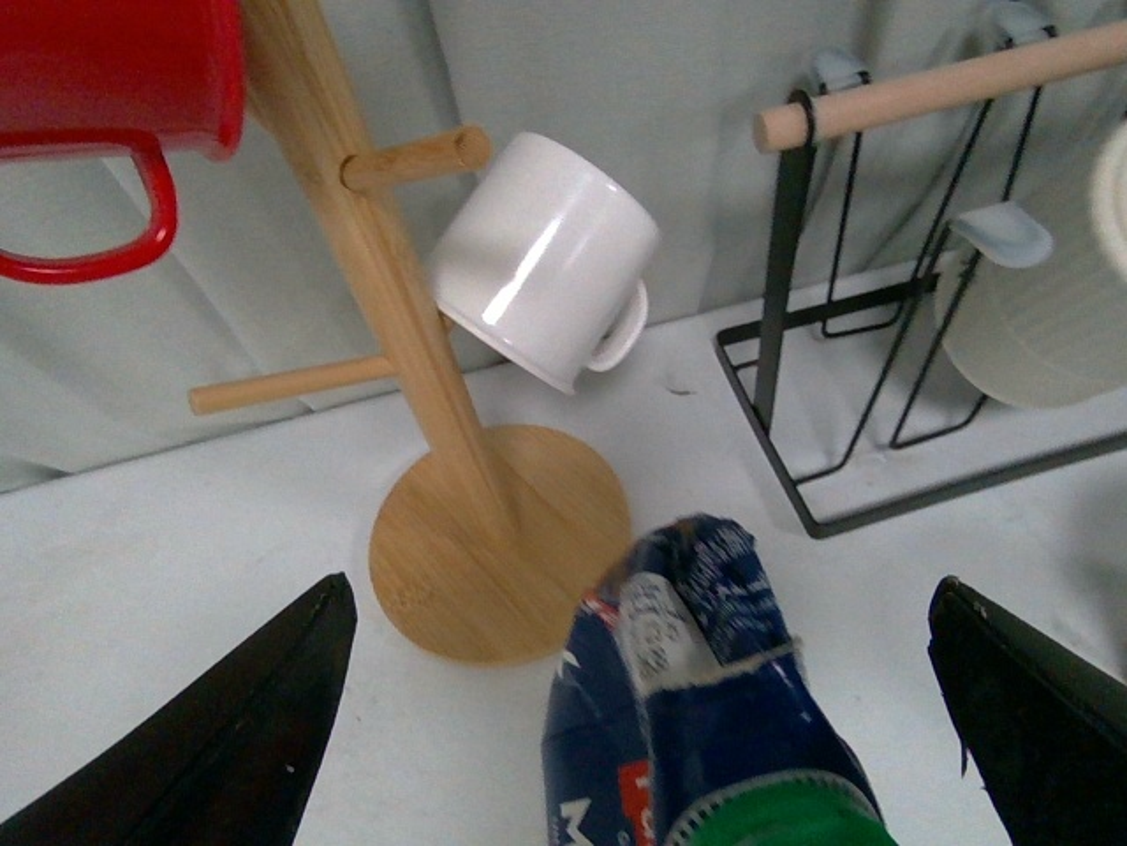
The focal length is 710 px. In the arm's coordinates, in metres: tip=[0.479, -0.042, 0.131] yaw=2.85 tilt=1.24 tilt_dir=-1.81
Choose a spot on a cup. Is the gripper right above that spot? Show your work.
Cup: at (537, 263)
Spot straight below the gripper: (627, 610)
Gap right in the picture ≈ -0.023 m
Gap up in the picture ≈ 0.137 m
Picture right, in the arm's axes = (cos(yaw), sin(yaw)) = (cos(2.85), sin(2.85)) = (-0.958, 0.287)
Picture up, in the arm's axes = (-sin(yaw), cos(yaw)) = (-0.287, -0.958)
Move = gap right · picture right + gap up · picture up = -0.023 · (-0.958, 0.287) + 0.137 · (-0.287, -0.958) = (-0.017, -0.138) m
Goal = tip + move = (0.479, -0.042) + (-0.017, -0.138) = (0.462, -0.180) m
Length of the move = √((-0.017)² + (-0.138)²) = 0.139 m
Lined up (within 0.02 m)? 0.139 ≥ 0.02, so no
